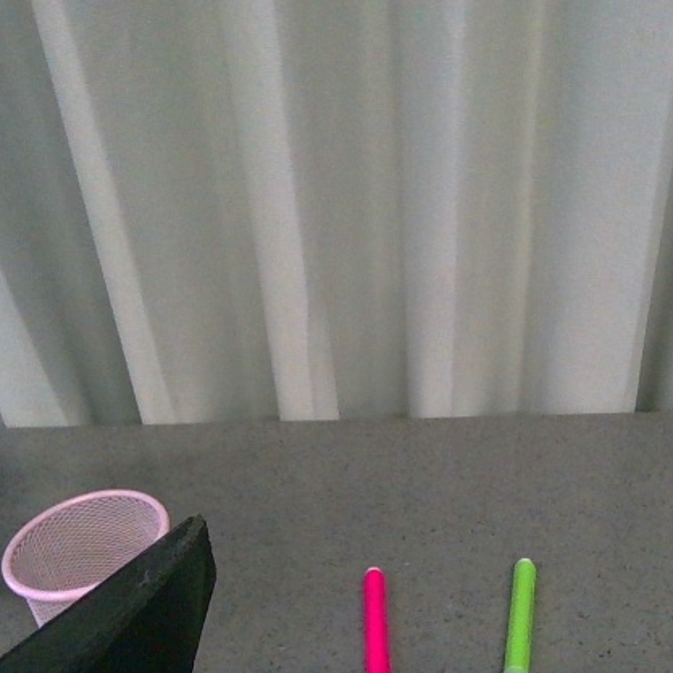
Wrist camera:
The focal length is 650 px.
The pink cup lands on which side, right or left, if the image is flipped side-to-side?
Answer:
right
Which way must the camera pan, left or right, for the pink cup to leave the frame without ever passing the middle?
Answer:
right
